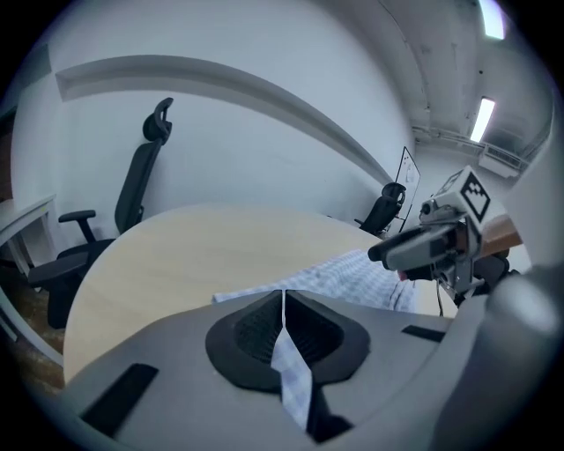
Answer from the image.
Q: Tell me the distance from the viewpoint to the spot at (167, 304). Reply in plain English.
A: The range from the camera to the spot at (167, 304) is 12 cm.
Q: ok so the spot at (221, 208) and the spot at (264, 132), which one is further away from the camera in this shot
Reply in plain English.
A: Of the spot at (221, 208) and the spot at (264, 132), the more distant from the viewpoint is the spot at (264, 132).
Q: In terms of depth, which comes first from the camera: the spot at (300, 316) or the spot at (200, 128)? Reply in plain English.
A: In the depth comparison of the spot at (300, 316) and the spot at (200, 128), the closer one is the spot at (300, 316).
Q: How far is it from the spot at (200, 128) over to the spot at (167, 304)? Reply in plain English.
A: Straight-line distance, the spot at (200, 128) to the spot at (167, 304): 92 cm.
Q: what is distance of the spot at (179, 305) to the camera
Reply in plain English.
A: From where the picture was taken, the spot at (179, 305) is about 13 cm away.
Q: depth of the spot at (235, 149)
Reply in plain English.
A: The spot at (235, 149) appears at a camera distance of 79 cm.
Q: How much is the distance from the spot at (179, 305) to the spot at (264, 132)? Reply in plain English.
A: Measured point to point, the spot at (179, 305) and the spot at (264, 132) are 105 cm apart.
